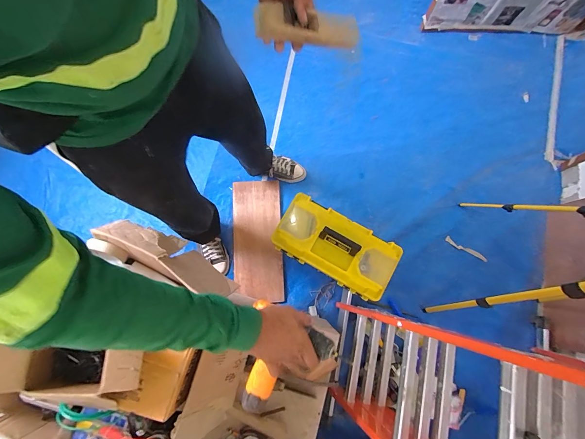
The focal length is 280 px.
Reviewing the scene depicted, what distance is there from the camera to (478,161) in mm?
1286

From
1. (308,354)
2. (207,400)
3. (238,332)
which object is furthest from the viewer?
(207,400)

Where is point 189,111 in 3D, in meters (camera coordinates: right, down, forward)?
(-0.236, -0.249, 0.651)

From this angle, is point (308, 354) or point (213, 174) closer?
point (308, 354)

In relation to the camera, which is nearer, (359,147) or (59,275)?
(59,275)

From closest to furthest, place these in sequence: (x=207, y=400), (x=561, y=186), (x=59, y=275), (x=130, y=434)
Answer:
(x=59, y=275)
(x=130, y=434)
(x=207, y=400)
(x=561, y=186)

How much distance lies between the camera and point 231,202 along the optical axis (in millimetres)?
1258

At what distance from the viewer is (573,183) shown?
114.6 cm

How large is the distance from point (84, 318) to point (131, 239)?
42.9cm

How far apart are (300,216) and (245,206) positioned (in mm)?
374

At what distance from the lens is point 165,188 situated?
24.22 inches

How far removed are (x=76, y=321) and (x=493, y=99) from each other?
1.796m

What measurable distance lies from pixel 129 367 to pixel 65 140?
0.378 m

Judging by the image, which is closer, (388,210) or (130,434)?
(130,434)

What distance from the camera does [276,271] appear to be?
117.7 cm

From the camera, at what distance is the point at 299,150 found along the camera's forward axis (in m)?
1.327

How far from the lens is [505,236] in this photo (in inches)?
45.75

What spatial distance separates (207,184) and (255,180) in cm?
21.6

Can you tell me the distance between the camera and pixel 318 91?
1399 millimetres

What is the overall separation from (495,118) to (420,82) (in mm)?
407

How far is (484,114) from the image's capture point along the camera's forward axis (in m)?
1.381

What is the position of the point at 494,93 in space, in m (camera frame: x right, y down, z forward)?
(1.015, -0.631, 1.396)

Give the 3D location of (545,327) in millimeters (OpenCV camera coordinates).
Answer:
(943, 402, 1034)
